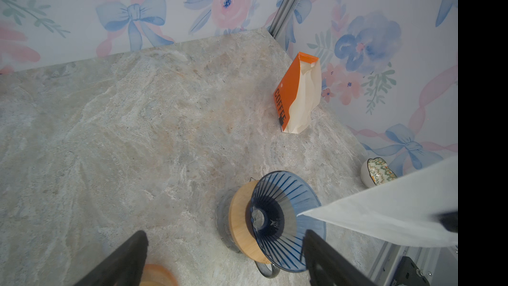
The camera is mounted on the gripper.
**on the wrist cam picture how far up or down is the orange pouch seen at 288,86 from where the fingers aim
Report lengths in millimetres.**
Up by 31 mm.

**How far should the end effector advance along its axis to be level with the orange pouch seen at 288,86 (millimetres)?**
364 mm.

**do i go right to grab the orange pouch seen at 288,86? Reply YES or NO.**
YES.

